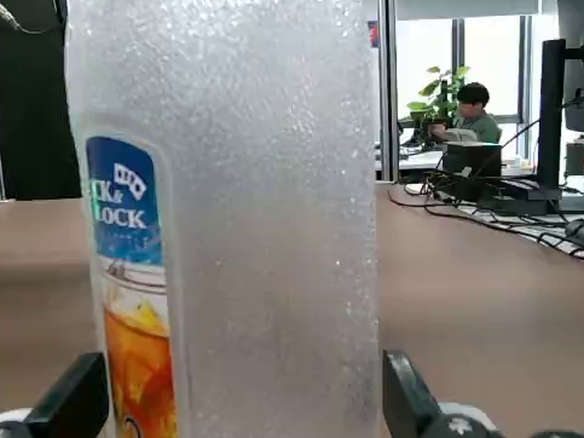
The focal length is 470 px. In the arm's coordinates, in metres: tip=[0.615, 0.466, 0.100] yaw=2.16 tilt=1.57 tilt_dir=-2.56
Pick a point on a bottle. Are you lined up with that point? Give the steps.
Bottle: pixel (218, 78)
Spot straight below the gripper: below the image
Offset right in the image ≈ -0.001 m
Offset up in the image ≈ -0.040 m, after correcting for the viewing angle (in raw pixels, the point is above the landing spot)
Image right, in the arm's axes = (cos(yaw), sin(yaw)) = (cos(2.16), sin(2.16)) = (-0.556, 0.831)
Image up, in the arm's axes = (-sin(yaw), cos(yaw)) = (-0.831, -0.556)
Move = offset right × image right + offset up × image up = -0.001 × (-0.556, 0.831) + (-0.040) × (-0.831, -0.556) = (0.034, 0.021) m
Goal = tip + move = (0.615, 0.466) + (0.034, 0.021) = (0.649, 0.487) m
Distance to move = √(0.034² + 0.021²) = 0.040 m
Lined up (within 0.02 m)? 0.040 ≥ 0.02, so no
